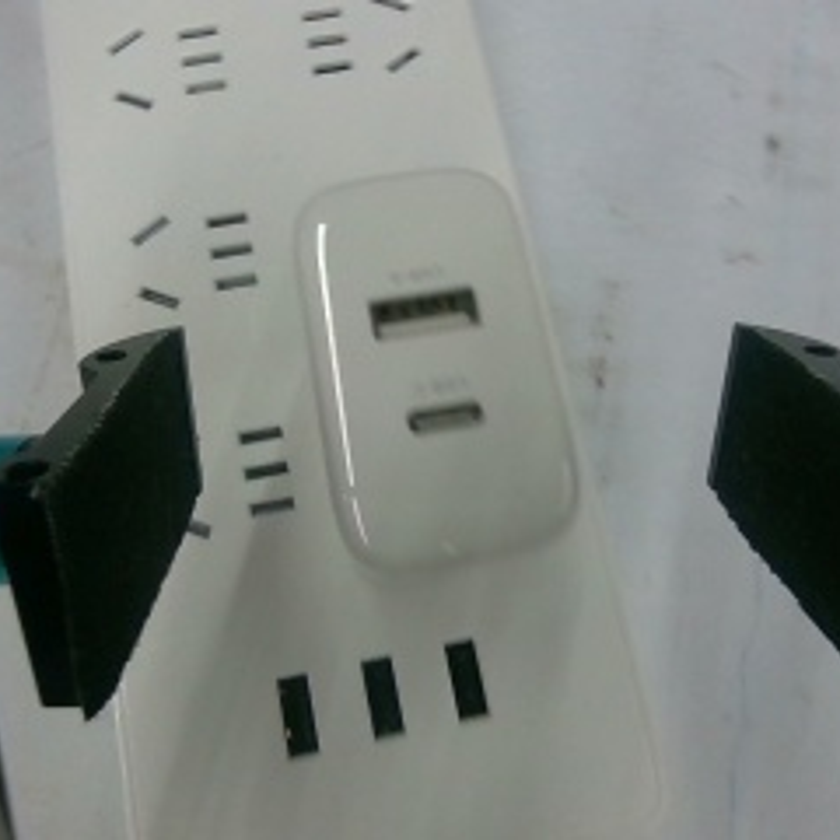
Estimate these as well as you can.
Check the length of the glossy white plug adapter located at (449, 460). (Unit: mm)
about 72 mm

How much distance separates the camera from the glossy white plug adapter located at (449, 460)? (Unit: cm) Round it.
about 13 cm

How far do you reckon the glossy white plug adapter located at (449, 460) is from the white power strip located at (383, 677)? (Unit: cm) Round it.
about 4 cm

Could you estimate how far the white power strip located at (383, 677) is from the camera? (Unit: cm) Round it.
about 12 cm

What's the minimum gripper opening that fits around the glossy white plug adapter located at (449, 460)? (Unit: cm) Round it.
about 4 cm

